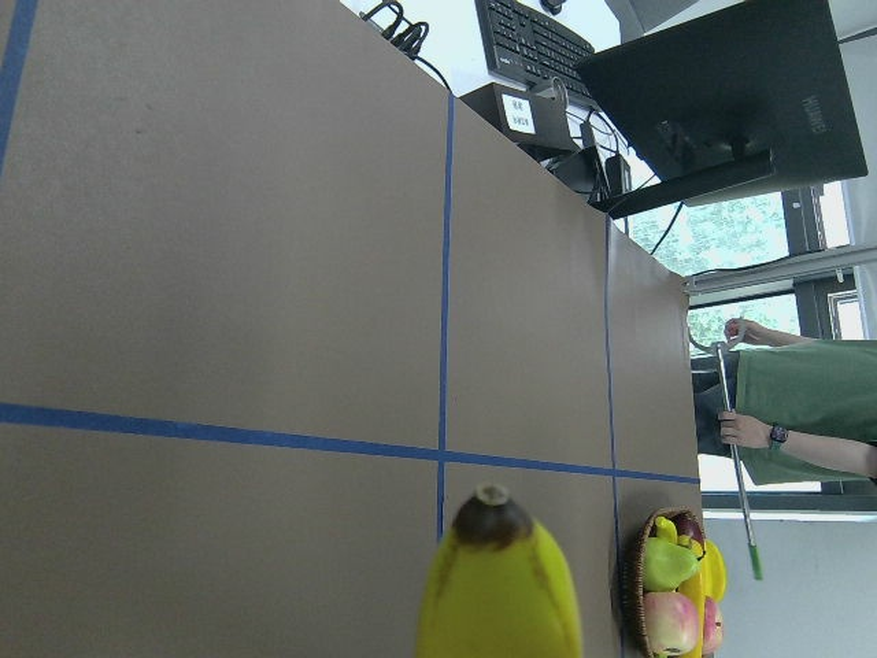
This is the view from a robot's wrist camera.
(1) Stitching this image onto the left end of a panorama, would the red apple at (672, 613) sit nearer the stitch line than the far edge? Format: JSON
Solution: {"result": "yes"}
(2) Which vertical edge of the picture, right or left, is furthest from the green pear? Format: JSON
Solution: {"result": "left"}
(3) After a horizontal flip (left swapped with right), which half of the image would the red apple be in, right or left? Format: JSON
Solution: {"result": "left"}
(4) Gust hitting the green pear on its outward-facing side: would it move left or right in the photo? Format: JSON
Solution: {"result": "left"}
